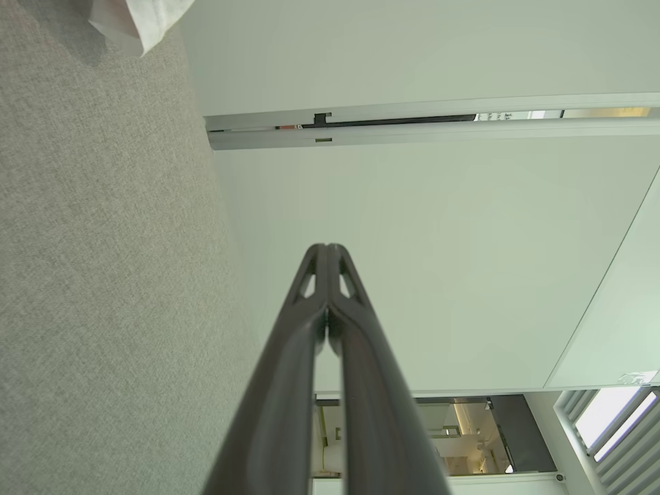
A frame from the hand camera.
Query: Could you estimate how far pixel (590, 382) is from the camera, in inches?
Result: 43.5 inches
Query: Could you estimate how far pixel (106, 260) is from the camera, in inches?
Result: 7.7 inches
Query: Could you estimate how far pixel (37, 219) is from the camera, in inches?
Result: 5.9 inches
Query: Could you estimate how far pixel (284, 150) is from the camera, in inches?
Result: 28.4 inches
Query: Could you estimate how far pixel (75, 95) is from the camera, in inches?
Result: 6.7 inches
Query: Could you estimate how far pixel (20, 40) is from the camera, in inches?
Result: 5.4 inches
